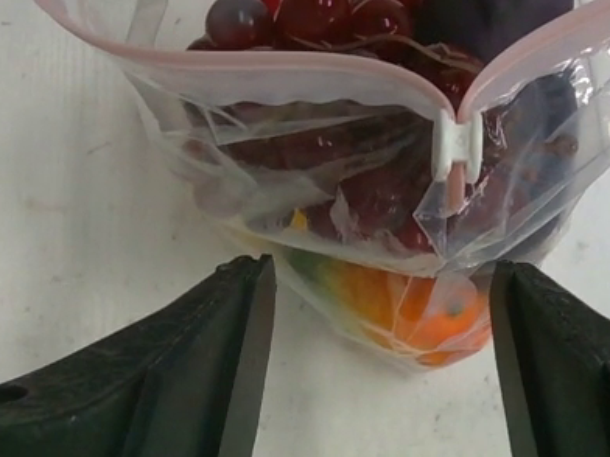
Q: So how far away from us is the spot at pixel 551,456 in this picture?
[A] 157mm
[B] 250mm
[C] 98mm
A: C
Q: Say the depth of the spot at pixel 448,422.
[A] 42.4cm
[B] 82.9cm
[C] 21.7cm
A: A
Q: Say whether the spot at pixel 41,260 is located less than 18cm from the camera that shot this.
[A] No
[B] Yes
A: A
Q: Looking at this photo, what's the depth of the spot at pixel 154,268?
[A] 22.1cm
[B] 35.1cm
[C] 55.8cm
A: B
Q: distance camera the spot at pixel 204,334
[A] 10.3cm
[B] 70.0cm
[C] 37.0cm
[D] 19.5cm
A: A
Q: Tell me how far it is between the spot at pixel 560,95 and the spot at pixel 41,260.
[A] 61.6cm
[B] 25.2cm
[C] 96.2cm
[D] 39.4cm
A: B
